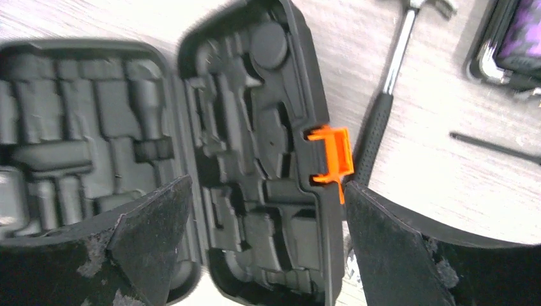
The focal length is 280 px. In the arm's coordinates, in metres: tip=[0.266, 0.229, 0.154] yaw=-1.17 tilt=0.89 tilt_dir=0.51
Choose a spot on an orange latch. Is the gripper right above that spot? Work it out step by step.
Orange latch: at (335, 136)
Where the gripper would land: (281, 174)
Offset right in the image ≈ 0.042 m
Offset up in the image ≈ 0.030 m
Image right, in the arm's axes = (cos(yaw), sin(yaw)) = (cos(-1.17), sin(-1.17)) = (0.390, -0.921)
Image up, in the arm's axes = (-sin(yaw), cos(yaw)) = (0.921, 0.390)
Move = offset right × image right + offset up × image up = 0.042 × (0.390, -0.921) + 0.030 × (0.921, 0.390) = (0.044, -0.027) m
Goal = tip + move = (0.266, 0.229) + (0.044, -0.027) = (0.310, 0.202) m
Distance to move = √(0.044² + (-0.027)²) = 0.052 m
Lined up (within 0.02 m)? 0.052 ≥ 0.02, so no
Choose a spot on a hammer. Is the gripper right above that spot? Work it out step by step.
Hammer: at (380, 111)
Where the gripper would land: (281, 174)
Offset right in the image ≈ 0.090 m
Offset up in the image ≈ 0.058 m
Image right, in the arm's axes = (cos(yaw), sin(yaw)) = (cos(-1.17), sin(-1.17)) = (0.390, -0.921)
Image up, in the arm's axes = (-sin(yaw), cos(yaw)) = (0.921, 0.390)
Move = offset right × image right + offset up × image up = 0.090 × (0.390, -0.921) + 0.058 × (0.921, 0.390) = (0.089, -0.060) m
Goal = tip + move = (0.266, 0.229) + (0.089, -0.060) = (0.355, 0.169) m
Distance to move = √(0.089² + (-0.060)²) = 0.107 m
Lined up (within 0.02 m)? 0.107 ≥ 0.02, so no
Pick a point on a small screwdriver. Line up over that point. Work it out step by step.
Small screwdriver: at (492, 146)
Where the gripper would land: (281, 174)
Offset right in the image ≈ 0.196 m
Offset up in the image ≈ 0.025 m
Image right, in the arm's axes = (cos(yaw), sin(yaw)) = (cos(-1.17), sin(-1.17)) = (0.390, -0.921)
Image up, in the arm's axes = (-sin(yaw), cos(yaw)) = (0.921, 0.390)
Move = offset right × image right + offset up × image up = 0.196 × (0.390, -0.921) + 0.025 × (0.921, 0.390) = (0.099, -0.171) m
Goal = tip + move = (0.266, 0.229) + (0.099, -0.171) = (0.365, 0.058) m
Distance to move = √(0.099² + (-0.171)²) = 0.198 m
Lined up to begin with (within 0.02 m)? 0.198 ≥ 0.02, so no
